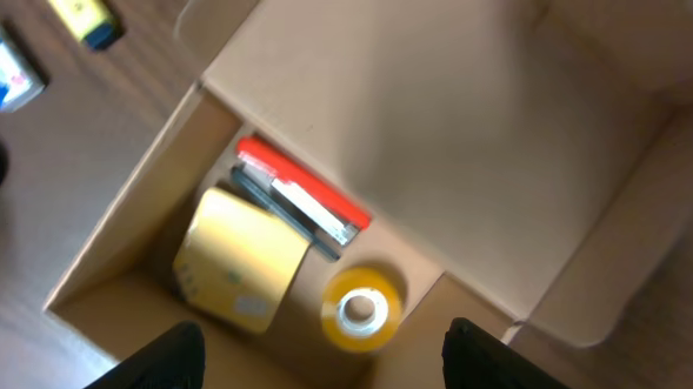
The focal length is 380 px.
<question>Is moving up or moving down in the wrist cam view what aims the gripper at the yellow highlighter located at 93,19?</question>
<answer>Up</answer>
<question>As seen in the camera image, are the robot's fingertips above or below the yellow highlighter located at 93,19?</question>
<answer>Below</answer>
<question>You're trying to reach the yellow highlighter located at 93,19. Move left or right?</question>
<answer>Left</answer>
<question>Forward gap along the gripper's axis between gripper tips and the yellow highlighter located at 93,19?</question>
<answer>About 0.20 m</answer>
